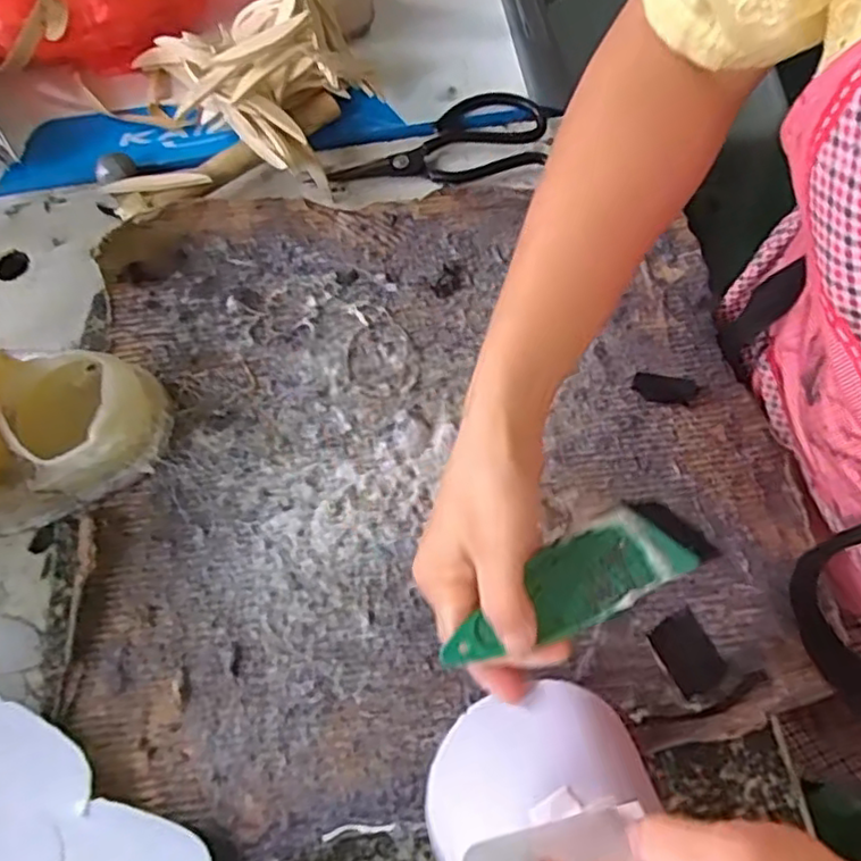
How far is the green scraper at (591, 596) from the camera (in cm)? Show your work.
Edges: (440, 660), (691, 527)
True size ~ 12.7 cm
Size in the image = sqrt((691 - 440)**2 + (660 - 527)**2) = 284 px
Focal length ~ 710 px
Depth = focal length * true size / size in the image = 710 * 12.7 / 284 = 31.8 cm
